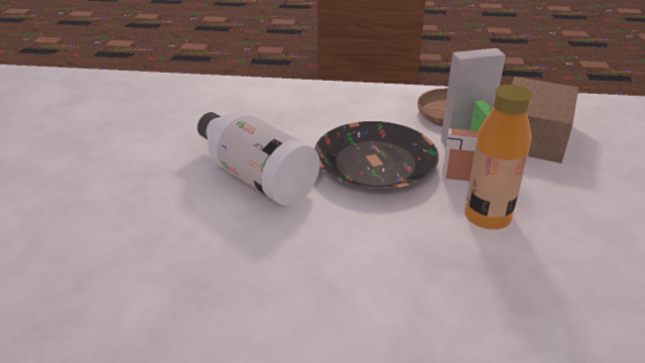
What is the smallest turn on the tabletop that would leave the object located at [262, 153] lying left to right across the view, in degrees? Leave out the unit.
44
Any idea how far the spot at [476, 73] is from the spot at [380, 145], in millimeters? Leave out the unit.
130
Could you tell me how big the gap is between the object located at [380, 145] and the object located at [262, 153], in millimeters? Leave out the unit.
11
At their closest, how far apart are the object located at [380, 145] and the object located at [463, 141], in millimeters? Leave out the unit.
6
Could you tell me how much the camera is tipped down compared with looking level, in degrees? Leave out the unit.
36
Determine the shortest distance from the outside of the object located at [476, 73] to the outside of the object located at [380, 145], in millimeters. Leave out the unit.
23
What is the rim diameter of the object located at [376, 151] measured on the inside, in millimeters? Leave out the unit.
129
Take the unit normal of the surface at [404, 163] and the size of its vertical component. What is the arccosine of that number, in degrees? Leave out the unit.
0
